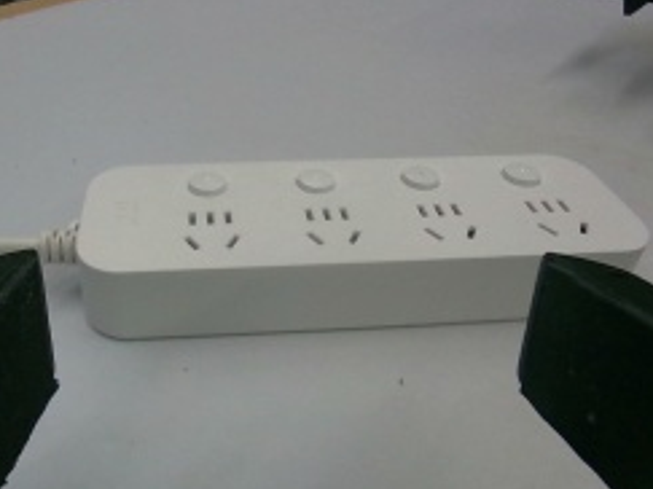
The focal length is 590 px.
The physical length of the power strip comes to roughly 20 cm.
